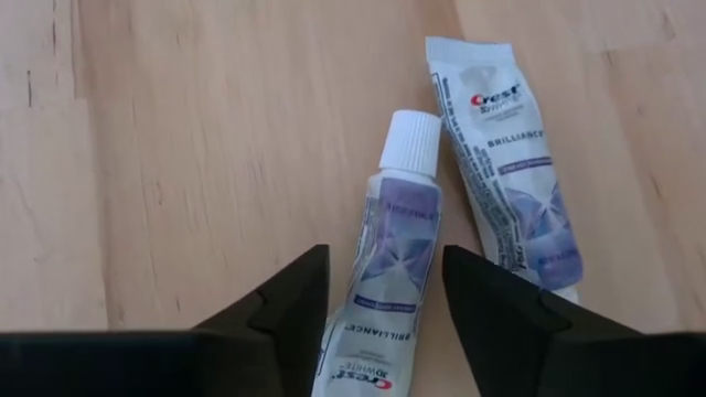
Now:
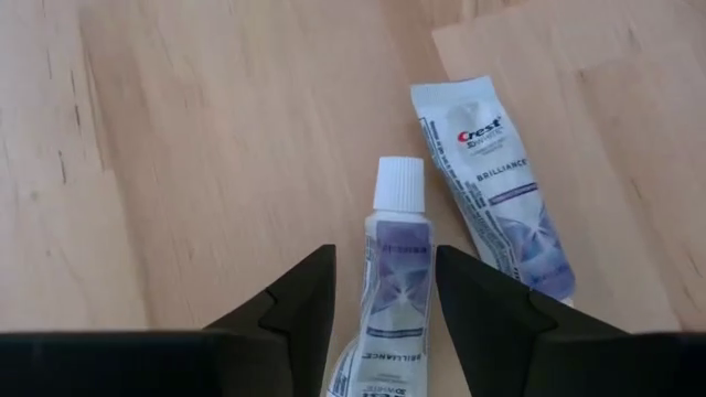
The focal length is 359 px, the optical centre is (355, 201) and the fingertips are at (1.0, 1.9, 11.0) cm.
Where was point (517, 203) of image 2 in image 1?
[529, 175]
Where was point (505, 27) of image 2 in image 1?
out of view
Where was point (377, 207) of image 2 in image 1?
[384, 166]
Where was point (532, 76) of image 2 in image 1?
[555, 51]
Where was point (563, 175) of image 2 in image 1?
[577, 159]
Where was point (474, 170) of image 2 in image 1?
[486, 135]
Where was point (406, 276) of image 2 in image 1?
[407, 242]
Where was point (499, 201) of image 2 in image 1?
[509, 170]
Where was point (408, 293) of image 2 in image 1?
[406, 263]
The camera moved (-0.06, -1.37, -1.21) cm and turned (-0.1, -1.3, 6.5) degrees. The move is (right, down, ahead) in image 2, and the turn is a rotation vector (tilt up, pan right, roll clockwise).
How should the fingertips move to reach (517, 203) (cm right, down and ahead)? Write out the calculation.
Match in image 1: (529, 175)
Lens distortion: small
With the camera's turn undone = (529, 175) rotated by (0.1, 1.3, -6.5) degrees = (535, 154)
Shift in y = 154 - 203 = -49 px
Pixels from centre = 154 - 201 = -47 px
Depth = (focal length * move down - pixels from centre * move ahead) / shift = (359 * (-1.37) - (-47) * (-1.21)) / (-49) = (-491.83 - 56.87) / (-49) = -548.7 / (-49) = 11.2 cm
Right of the camera = (x - centre x) * depth / focal length = (517 - 355) * 11.2 / 359 = 5.1 cm
Down from the camera = (y - centre y) * depth / focal length = (203 - 201) * 11.2 / 359 = 0.1 cm
Offset = (right, down, depth) - fingertips = (5.1, 0.1, 11.2) - (1.0, 1.9, 11.0) = (4.1, -1.8, 0.2) cm
Between the fingers? maybe
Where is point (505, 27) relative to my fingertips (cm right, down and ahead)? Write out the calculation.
Match in image 1: out of view, so can't triangulate
Estimated depth ~ 14.1 cm
Right of the camera ~ 6.0 cm
Down from the camera ~ -7.0 cm
Offset = (right, down, depth) - fingertips = (6.0, -7.0, 14.1) - (1.0, 1.9, 11.0) = (5.0, -8.9, 3.1) cm
Between the fingers? no
